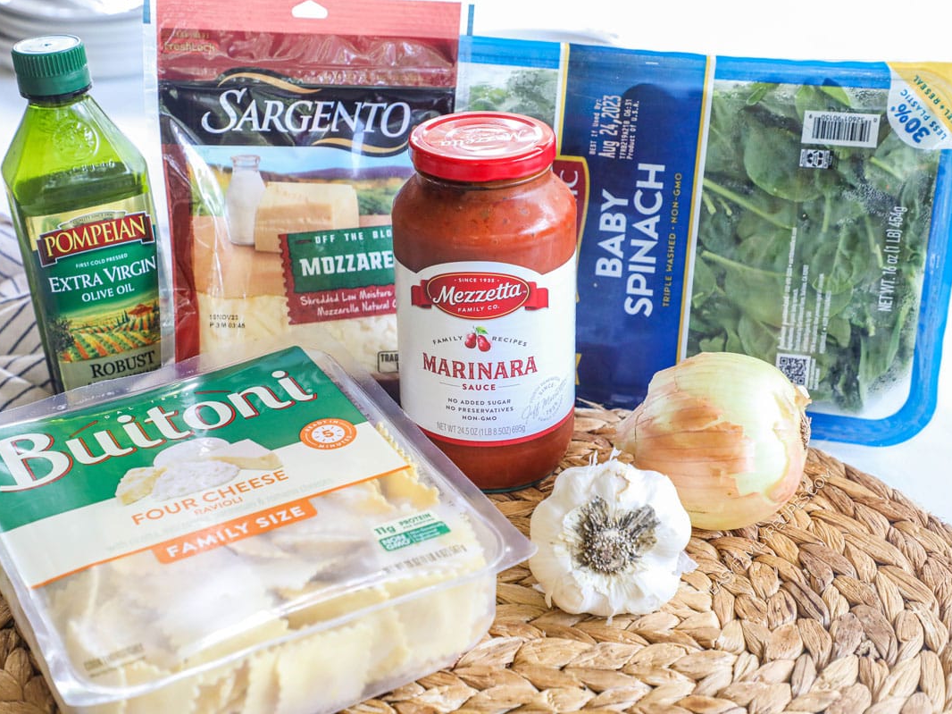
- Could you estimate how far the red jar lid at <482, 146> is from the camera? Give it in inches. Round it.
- Somewhere near 29 inches.
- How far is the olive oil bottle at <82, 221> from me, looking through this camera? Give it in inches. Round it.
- The olive oil bottle at <82, 221> sits about 33 inches away.
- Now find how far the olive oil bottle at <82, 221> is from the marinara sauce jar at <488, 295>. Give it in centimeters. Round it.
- Straight line: 23 centimeters.
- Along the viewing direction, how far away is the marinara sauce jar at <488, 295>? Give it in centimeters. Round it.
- Its depth is about 76 centimeters.
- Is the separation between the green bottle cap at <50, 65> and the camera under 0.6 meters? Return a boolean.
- False
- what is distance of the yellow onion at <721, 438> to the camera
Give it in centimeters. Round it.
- 77 centimeters or so.
